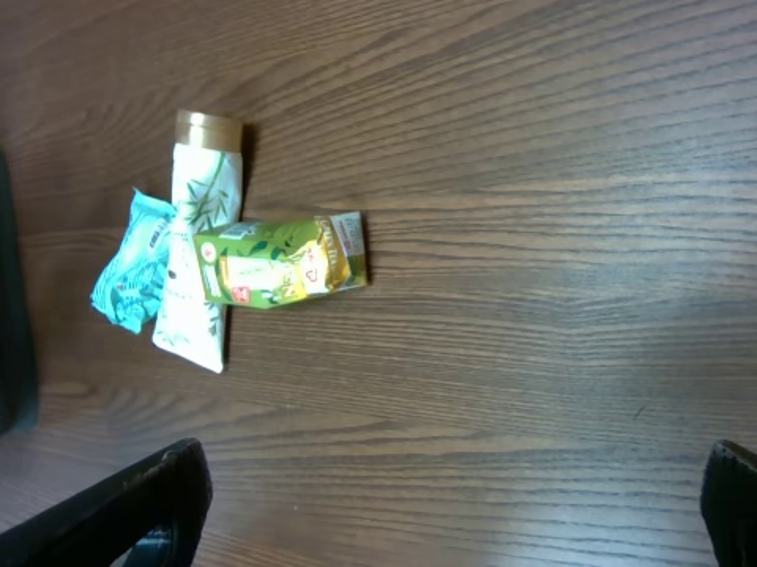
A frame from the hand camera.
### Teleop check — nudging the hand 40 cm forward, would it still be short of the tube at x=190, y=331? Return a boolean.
false

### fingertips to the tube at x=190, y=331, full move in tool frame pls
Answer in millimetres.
Move the gripper 226 mm left, 148 mm down and 304 mm forward.

